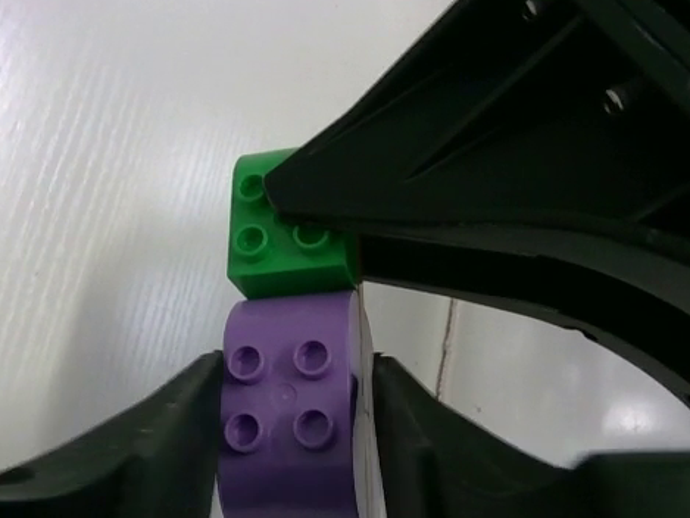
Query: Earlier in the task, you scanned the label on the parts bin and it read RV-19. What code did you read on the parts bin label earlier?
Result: The parts bin label read RV-19.
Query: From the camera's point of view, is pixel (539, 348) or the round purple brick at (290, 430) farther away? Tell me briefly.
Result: Pixel (539, 348) is further away.
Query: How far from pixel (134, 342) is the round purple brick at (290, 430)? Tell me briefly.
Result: Close to 153 mm.
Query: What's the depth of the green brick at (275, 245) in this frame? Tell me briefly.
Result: I'd say 150 mm.
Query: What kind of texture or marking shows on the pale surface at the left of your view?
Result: Faint, fine parallel lines
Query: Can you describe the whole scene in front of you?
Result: Two toy bricks, one green and one purple, are next to each other over a shiny, pale surface. The purple one sits between dark gripper fingers at the bottom, and a large black gripper-like part reaches in from the upper right and overlaps the green one.
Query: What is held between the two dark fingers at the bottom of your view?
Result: A purple toy brick
